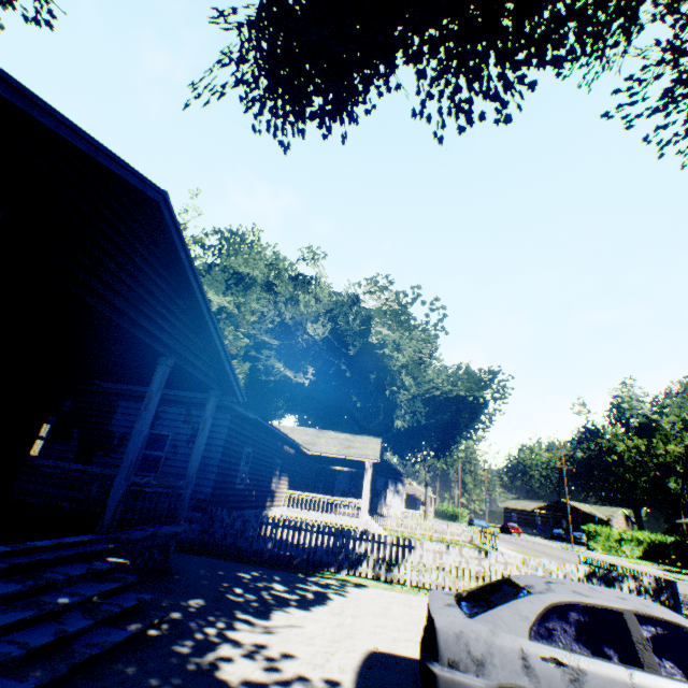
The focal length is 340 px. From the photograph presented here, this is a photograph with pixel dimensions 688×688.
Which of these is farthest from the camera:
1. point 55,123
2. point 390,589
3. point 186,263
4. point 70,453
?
point 70,453

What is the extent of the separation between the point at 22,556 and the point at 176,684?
2.65 metres

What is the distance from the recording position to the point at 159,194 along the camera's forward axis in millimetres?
5992

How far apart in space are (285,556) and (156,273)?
943cm

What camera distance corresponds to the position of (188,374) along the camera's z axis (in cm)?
855

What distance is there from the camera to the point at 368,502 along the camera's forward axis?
96.9 feet

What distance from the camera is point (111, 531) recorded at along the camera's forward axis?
6246 mm

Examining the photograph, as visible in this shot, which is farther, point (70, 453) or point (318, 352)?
point (318, 352)

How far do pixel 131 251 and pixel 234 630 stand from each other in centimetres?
675

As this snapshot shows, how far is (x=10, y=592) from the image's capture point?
3.96 meters

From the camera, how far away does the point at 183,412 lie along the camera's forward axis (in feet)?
43.5

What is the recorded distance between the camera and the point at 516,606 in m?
3.98

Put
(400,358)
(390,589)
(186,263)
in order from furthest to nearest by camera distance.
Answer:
(400,358)
(390,589)
(186,263)

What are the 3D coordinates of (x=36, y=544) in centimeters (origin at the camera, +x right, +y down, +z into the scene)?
(-436, 284, 488)

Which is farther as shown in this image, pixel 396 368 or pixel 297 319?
pixel 297 319

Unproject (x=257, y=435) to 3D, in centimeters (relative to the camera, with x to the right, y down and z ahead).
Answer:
(-400, 425, 1591)

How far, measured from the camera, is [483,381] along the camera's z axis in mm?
26953

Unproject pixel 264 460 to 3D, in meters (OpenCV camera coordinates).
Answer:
(-3.96, 5.84, 17.23)

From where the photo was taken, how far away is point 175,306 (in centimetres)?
756

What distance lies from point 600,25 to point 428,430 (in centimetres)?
2679

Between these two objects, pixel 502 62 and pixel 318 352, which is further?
pixel 318 352

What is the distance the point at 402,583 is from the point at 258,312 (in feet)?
93.8

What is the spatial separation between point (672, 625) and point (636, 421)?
323 ft
